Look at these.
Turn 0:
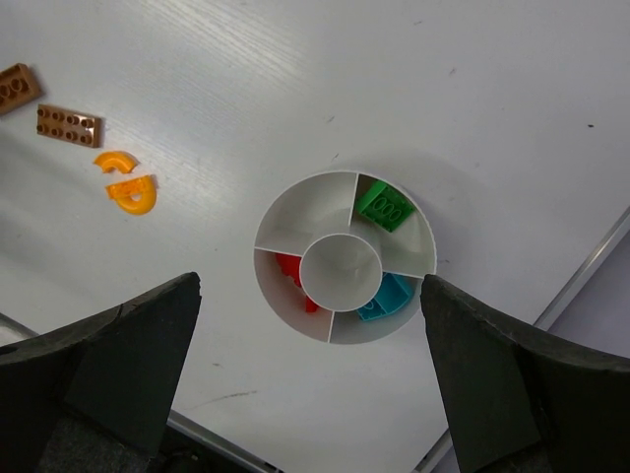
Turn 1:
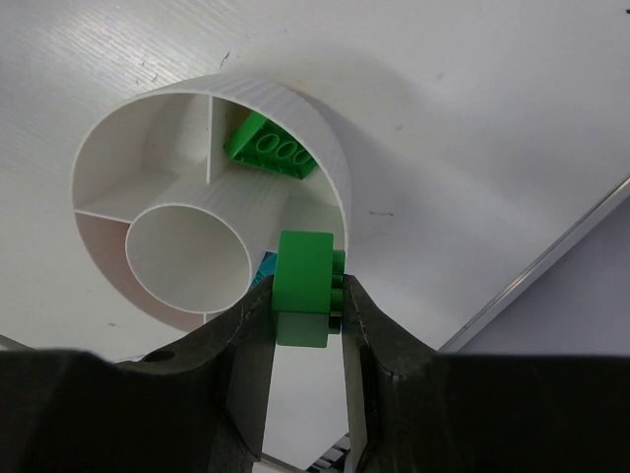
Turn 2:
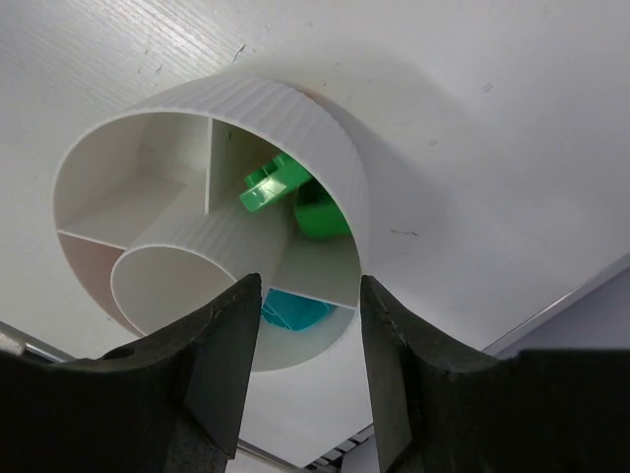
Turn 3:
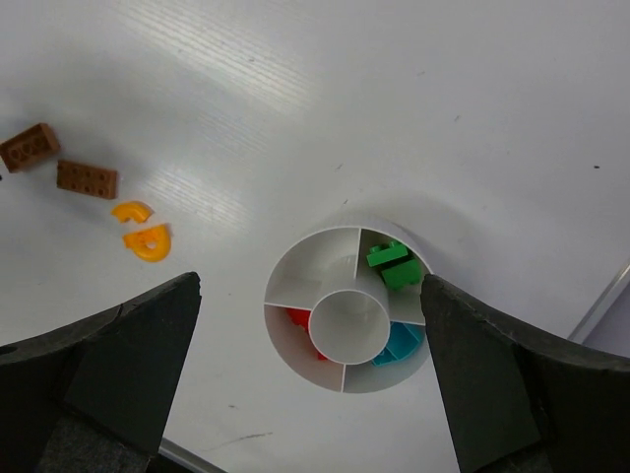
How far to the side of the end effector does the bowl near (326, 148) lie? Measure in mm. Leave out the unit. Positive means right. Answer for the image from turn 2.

6

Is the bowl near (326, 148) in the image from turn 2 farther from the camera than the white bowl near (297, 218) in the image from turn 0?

no

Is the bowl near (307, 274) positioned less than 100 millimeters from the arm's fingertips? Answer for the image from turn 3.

no

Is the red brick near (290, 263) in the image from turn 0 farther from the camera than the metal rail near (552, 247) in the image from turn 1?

yes

